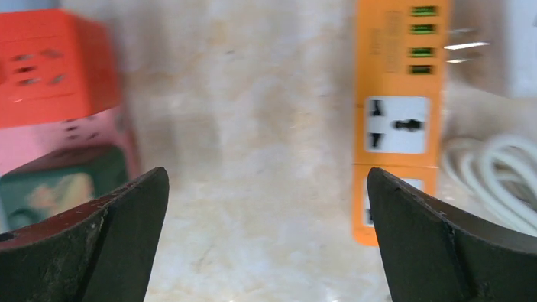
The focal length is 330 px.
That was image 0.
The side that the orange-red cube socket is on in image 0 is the left.
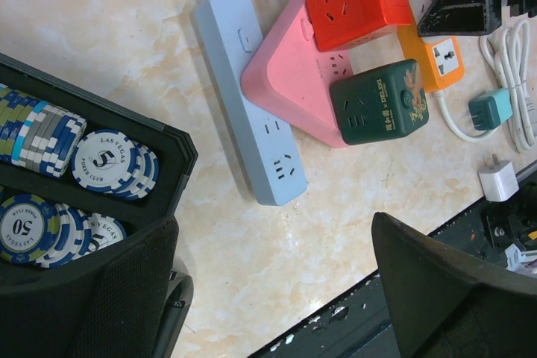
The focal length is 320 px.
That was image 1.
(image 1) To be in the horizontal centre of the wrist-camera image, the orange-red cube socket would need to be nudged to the left.
